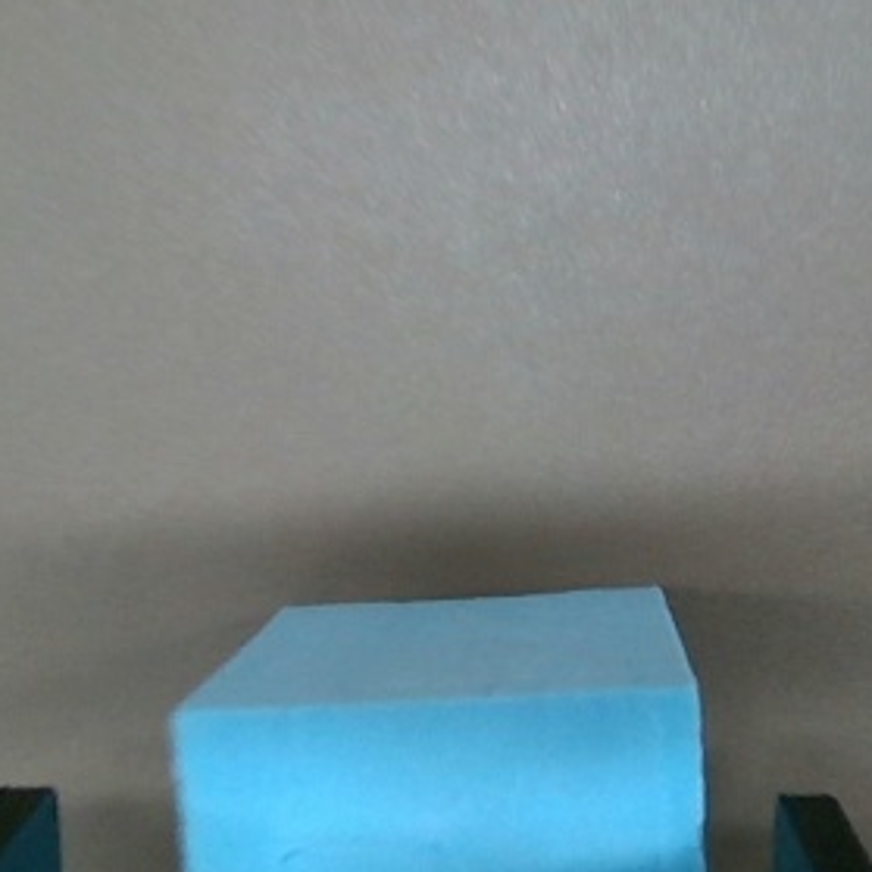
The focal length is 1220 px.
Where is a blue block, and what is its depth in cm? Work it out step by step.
Location: (442, 798)
Opposite edges: (187, 869), (702, 841)
Span in pixels = sqrt((702 - 187)^2 + (869 - 841)^2) = 516 px
Actual span: about 5.6 cm
Depth = focal length * actual span / span in pixels = 1220 * 5.6 / 516 = 13.2 cm
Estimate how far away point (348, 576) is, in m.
0.18
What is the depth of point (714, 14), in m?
0.18
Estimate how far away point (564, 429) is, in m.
0.18
